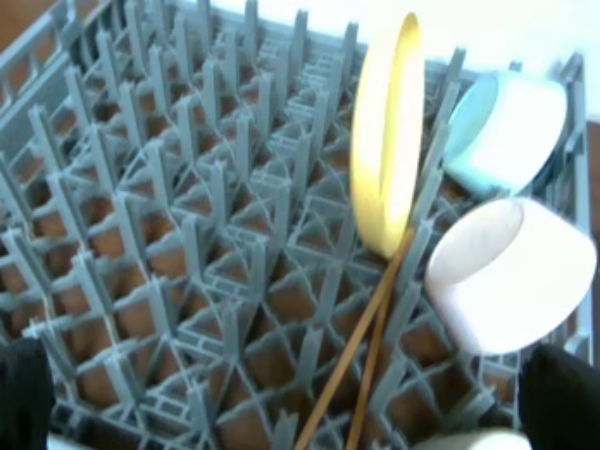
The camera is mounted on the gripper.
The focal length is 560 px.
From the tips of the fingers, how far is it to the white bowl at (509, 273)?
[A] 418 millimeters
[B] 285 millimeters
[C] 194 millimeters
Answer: B
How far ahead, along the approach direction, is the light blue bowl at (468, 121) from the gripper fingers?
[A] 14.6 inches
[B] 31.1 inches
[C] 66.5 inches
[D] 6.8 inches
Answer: A
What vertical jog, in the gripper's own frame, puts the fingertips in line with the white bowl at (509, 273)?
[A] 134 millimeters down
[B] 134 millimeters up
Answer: A
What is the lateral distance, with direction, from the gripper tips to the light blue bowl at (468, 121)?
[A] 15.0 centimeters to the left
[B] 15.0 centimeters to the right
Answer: B
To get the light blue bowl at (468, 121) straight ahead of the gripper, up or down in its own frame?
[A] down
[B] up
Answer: A
